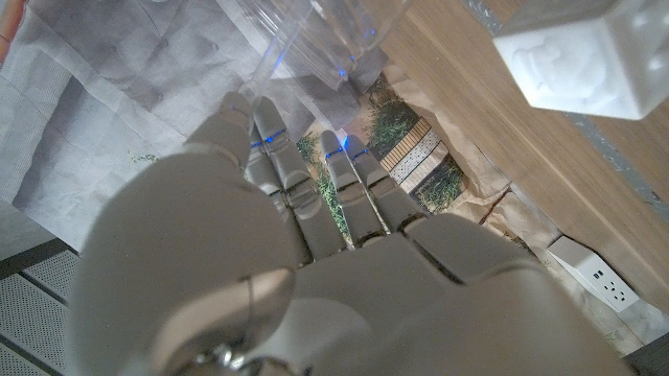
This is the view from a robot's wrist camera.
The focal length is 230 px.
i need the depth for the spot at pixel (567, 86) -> It's about 4.6 inches away.
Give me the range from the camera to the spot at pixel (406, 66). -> Close to 16.3 inches.
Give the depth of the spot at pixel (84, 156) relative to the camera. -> About 21.3 inches.
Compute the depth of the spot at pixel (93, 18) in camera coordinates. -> It's about 18.2 inches away.
